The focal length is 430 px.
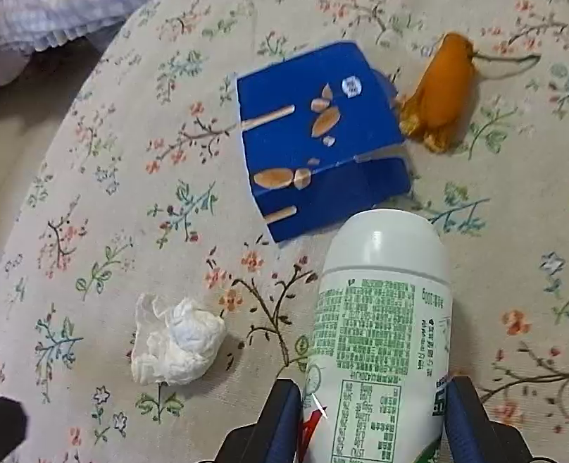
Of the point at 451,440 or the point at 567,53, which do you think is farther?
the point at 567,53

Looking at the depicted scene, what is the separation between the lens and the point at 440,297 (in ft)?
0.372

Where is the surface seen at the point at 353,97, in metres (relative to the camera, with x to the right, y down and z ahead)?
(0.031, -0.064, 0.199)

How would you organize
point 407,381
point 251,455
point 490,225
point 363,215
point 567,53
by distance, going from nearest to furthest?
point 251,455 < point 407,381 < point 363,215 < point 490,225 < point 567,53

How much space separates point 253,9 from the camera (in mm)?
301

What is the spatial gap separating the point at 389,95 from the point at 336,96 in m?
0.025

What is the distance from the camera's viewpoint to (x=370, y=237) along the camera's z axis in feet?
0.401

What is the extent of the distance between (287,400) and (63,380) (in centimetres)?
16.8

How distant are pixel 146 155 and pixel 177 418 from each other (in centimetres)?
16.0

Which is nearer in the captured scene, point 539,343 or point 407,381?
point 407,381

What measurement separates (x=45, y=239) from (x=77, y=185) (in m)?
0.042

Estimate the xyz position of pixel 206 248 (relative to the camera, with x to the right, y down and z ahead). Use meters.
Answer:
(-0.038, 0.008, 0.212)

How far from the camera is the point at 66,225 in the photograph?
0.264m

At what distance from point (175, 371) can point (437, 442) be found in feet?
0.366

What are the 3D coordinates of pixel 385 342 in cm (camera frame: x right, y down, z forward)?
(2.6, 2.9, 10.7)

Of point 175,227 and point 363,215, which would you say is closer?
point 363,215

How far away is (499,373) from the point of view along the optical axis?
138mm

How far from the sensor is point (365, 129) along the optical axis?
187mm

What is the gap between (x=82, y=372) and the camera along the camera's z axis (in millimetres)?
206

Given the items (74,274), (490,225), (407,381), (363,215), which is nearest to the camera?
(407,381)

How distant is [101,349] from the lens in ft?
0.682

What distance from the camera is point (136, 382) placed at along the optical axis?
0.174m

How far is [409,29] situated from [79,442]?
0.970ft
